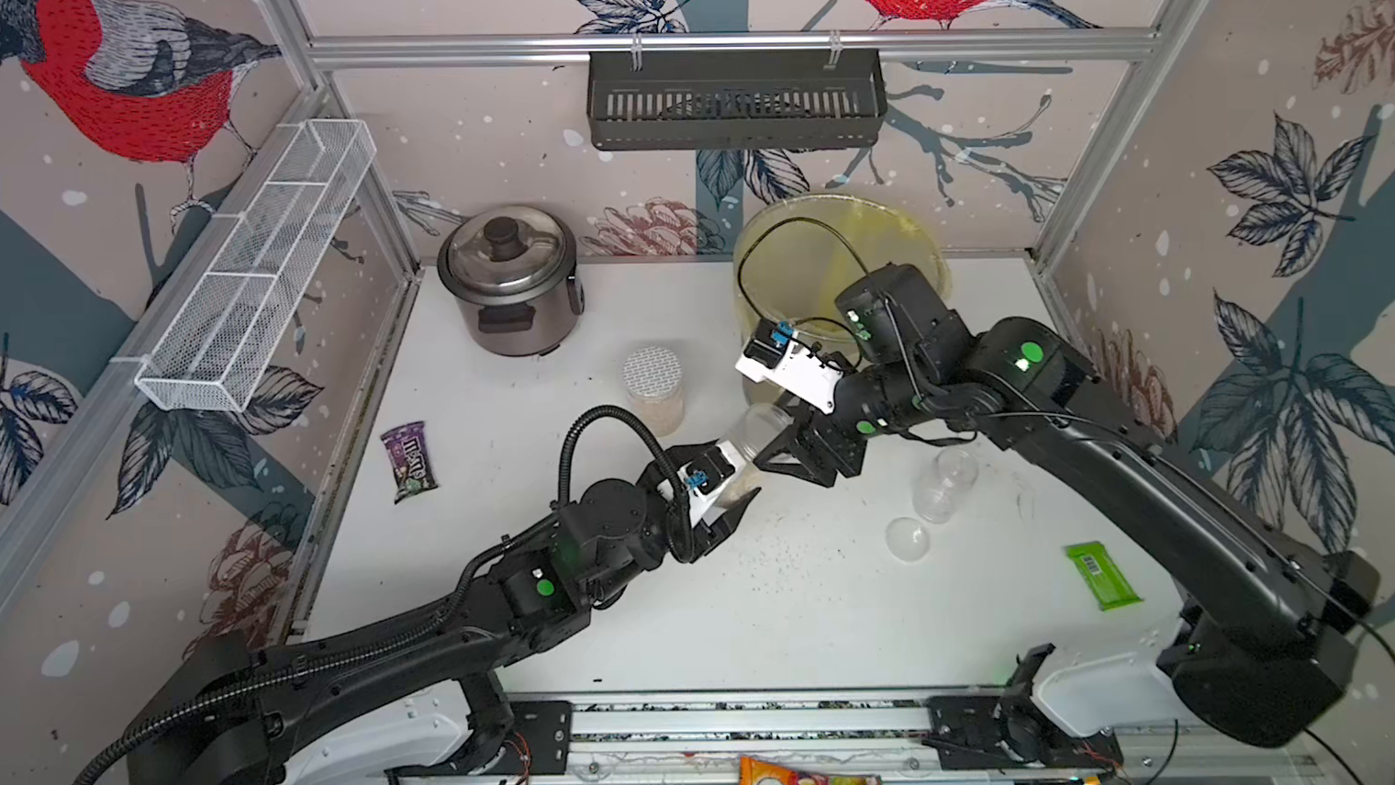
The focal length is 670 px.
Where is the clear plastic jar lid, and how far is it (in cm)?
(905, 537), 90.8 cm
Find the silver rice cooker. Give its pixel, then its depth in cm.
(509, 270), 98.7 cm
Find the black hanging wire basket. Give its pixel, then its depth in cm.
(694, 99), 108.0 cm
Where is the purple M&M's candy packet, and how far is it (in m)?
(412, 474), 0.947 m
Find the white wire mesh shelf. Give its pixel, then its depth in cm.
(325, 157), 94.7 cm
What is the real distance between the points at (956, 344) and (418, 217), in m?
1.01
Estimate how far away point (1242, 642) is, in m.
0.41
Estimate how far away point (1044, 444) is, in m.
0.44
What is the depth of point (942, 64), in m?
1.00
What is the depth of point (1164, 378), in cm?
95.3
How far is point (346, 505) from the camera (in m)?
0.94
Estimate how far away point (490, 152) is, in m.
1.11
